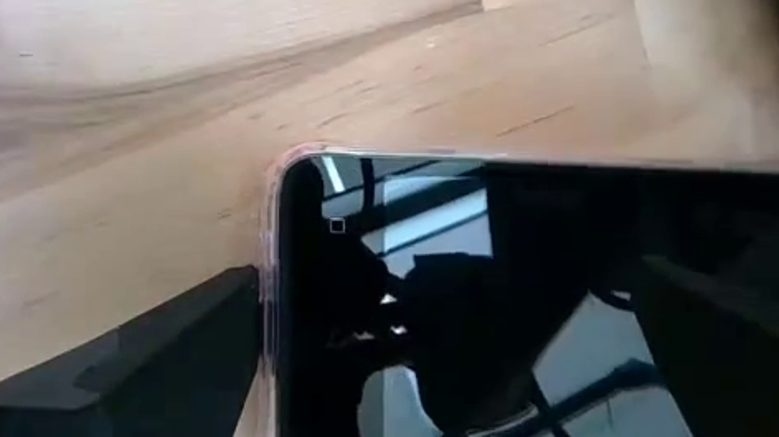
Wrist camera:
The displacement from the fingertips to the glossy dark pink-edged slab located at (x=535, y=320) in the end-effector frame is 2 cm to the right, 1 cm down and 1 cm forward.
